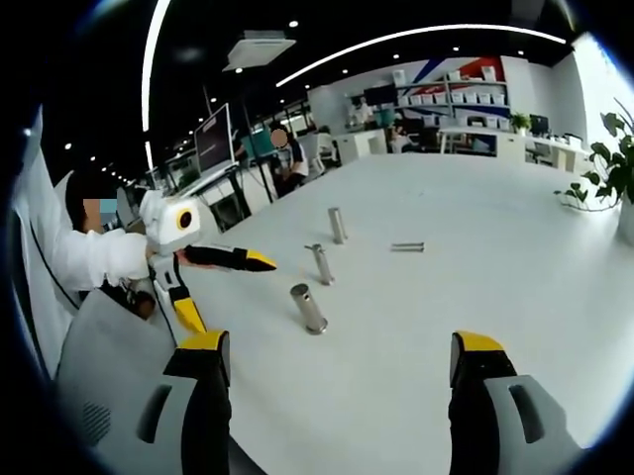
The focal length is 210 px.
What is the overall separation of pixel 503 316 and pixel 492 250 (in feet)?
0.417

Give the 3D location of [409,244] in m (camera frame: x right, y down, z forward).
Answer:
(0.130, 0.004, 0.324)

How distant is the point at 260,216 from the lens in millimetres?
629

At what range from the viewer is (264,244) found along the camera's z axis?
45.3 cm

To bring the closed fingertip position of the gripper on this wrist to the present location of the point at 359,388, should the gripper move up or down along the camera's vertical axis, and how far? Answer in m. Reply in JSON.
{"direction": "down", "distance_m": 0.072}

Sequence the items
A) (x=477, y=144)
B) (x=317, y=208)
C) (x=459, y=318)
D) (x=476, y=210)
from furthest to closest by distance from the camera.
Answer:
1. (x=477, y=144)
2. (x=317, y=208)
3. (x=476, y=210)
4. (x=459, y=318)

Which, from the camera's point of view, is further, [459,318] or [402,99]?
[402,99]

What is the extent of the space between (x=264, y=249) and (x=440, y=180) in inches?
20.79

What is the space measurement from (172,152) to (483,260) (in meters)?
5.546

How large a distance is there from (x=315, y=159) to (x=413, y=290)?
240.3 centimetres

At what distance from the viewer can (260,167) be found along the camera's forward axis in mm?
1815

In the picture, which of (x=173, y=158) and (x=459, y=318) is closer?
(x=459, y=318)

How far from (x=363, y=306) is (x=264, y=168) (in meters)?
2.188

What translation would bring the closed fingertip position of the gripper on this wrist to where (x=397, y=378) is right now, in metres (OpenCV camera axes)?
(0.058, 0.063, 0.031)

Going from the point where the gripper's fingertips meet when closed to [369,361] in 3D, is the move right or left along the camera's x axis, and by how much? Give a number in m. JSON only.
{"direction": "right", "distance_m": 0.035}

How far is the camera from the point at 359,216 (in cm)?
46.1

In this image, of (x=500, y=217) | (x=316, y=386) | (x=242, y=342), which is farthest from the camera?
(x=500, y=217)

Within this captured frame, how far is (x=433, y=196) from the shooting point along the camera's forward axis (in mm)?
466

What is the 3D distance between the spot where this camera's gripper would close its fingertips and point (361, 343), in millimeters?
93

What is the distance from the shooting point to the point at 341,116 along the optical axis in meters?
4.691

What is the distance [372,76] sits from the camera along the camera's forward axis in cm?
392.0

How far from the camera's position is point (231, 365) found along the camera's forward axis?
201 mm

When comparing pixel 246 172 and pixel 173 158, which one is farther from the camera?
pixel 173 158

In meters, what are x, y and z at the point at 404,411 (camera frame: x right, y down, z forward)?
(0.063, 0.143, 0.126)

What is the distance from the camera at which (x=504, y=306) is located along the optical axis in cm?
17.4

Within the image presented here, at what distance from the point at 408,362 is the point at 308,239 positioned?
0.305 metres

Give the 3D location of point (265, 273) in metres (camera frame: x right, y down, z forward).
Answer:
(-0.111, 0.055, 0.355)
